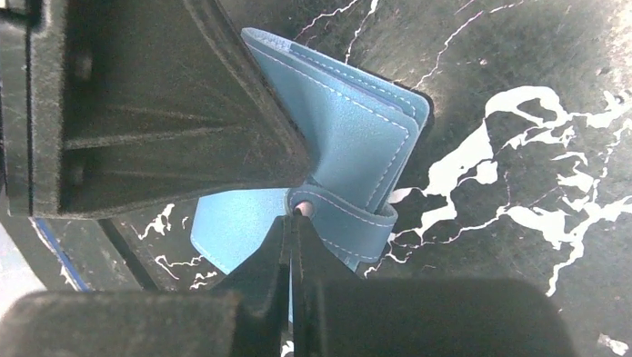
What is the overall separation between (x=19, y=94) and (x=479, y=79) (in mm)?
122

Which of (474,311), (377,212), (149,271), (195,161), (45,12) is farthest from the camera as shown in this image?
(149,271)

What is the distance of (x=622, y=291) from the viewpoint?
0.417 ft

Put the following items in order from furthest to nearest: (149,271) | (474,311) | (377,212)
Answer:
(149,271)
(377,212)
(474,311)

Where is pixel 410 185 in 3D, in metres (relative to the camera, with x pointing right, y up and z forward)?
(0.035, -0.003, 0.148)

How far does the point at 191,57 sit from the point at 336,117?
0.061 meters

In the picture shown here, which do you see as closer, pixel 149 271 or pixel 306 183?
pixel 306 183

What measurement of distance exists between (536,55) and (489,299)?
10.6 centimetres

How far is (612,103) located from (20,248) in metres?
0.401

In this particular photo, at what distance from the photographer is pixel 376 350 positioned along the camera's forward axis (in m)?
0.033

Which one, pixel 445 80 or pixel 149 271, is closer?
pixel 445 80

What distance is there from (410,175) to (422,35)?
49 millimetres

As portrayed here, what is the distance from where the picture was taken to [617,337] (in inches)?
5.19

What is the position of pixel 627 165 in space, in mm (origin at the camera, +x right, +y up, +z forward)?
(90, 4, 116)

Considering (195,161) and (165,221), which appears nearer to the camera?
(195,161)

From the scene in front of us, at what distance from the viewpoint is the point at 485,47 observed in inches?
4.86

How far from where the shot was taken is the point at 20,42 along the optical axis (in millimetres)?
63

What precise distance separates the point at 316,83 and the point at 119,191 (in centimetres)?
7.3

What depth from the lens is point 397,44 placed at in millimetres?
135

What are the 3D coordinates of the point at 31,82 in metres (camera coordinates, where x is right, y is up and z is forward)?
(-0.051, 0.017, 0.068)

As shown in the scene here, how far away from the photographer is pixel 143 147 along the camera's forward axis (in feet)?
0.338

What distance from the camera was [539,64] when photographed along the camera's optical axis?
4.66 inches

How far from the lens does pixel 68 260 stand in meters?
0.294
